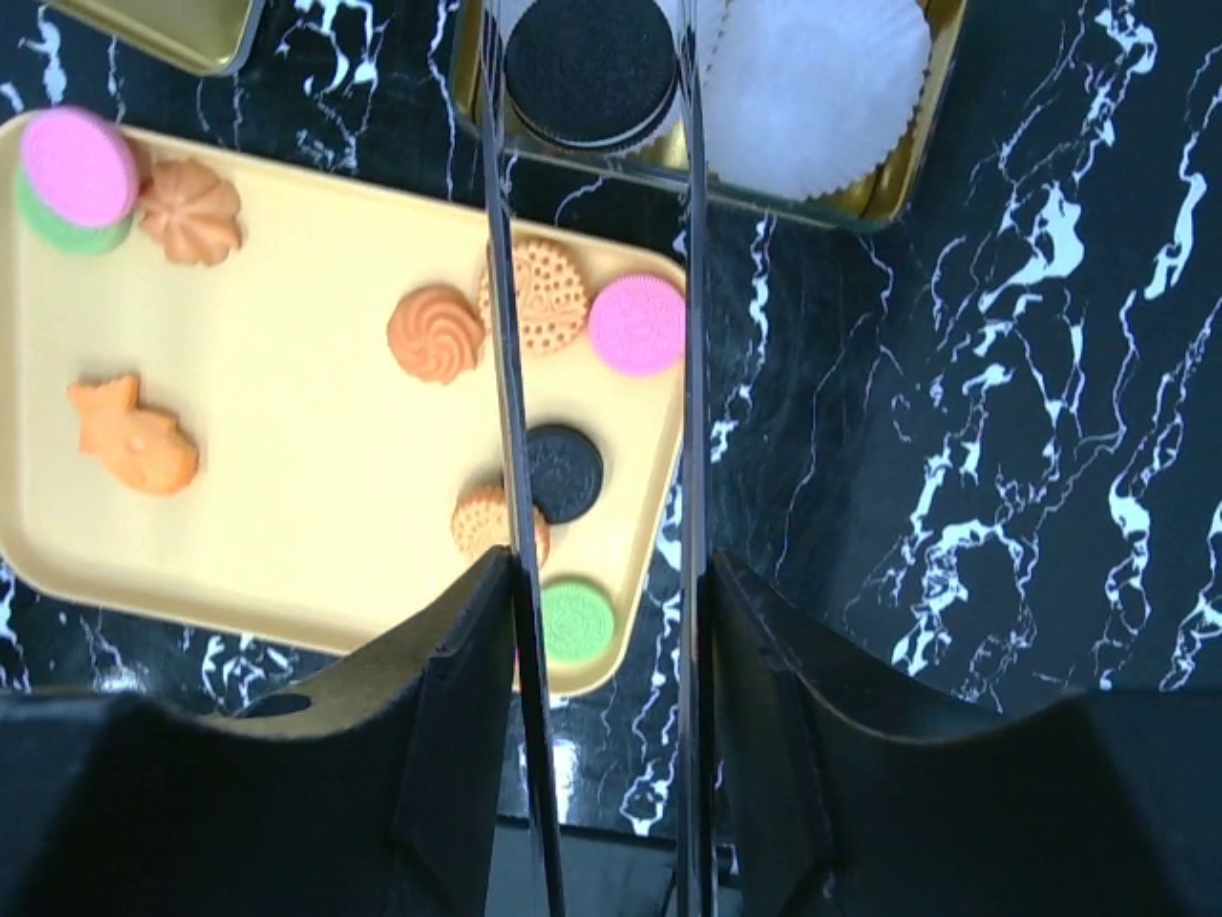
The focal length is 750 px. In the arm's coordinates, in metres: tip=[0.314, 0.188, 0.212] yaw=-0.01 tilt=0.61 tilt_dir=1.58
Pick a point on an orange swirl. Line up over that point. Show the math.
Orange swirl: pixel (434, 333)
Going straight down, the gripper lands at: (621, 395)
Error right in the image ≈ -0.079 m
Error up in the image ≈ 0.030 m
Image right, in the arm's axes = (cos(yaw), sin(yaw)) = (cos(-0.01), sin(-0.01)) = (1.000, -0.010)
Image up, in the arm's axes = (-sin(yaw), cos(yaw)) = (0.010, 1.000)
Move = error right × image right + error up × image up = -0.079 × (1.000, -0.010) + 0.030 × (0.010, 1.000) = (-0.079, 0.031) m
Goal = tip + move = (0.314, 0.188) + (-0.079, 0.031) = (0.235, 0.219) m
Distance to move = √((-0.079)² + 0.031²) = 0.085 m
Lined up to begin with (within 0.02 m)? 0.085 ≥ 0.02, so no
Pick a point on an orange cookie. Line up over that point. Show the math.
Orange cookie: pixel (548, 285)
Going straight down, the gripper lands at: (621, 395)
Error right in the image ≈ -0.029 m
Error up in the image ≈ 0.050 m
Image right, in the arm's axes = (cos(yaw), sin(yaw)) = (cos(-0.01), sin(-0.01)) = (1.000, -0.010)
Image up, in the arm's axes = (-sin(yaw), cos(yaw)) = (0.010, 1.000)
Move = error right × image right + error up × image up = -0.029 × (1.000, -0.010) + 0.050 × (0.010, 1.000) = (-0.029, 0.050) m
Goal = tip + move = (0.314, 0.188) + (-0.029, 0.050) = (0.285, 0.238) m
Distance to move = √((-0.029)² + 0.050²) = 0.058 m
Lined up to begin with (within 0.02 m)? 0.058 ≥ 0.02, so no
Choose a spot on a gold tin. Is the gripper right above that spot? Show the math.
Gold tin: pixel (867, 205)
Going straight down, the gripper lands at: (621, 395)
Error right in the image ≈ 0.100 m
Error up in the image ≈ 0.080 m
Image right, in the arm's axes = (cos(yaw), sin(yaw)) = (cos(-0.01), sin(-0.01)) = (1.000, -0.010)
Image up, in the arm's axes = (-sin(yaw), cos(yaw)) = (0.010, 1.000)
Move = error right × image right + error up × image up = 0.100 × (1.000, -0.010) + 0.080 × (0.010, 1.000) = (0.101, 0.079) m
Goal = tip + move = (0.314, 0.188) + (0.101, 0.079) = (0.415, 0.267) m
Distance to move = √(0.101² + 0.079²) = 0.128 m
Lined up (within 0.02 m)? 0.128 ≥ 0.02, so no
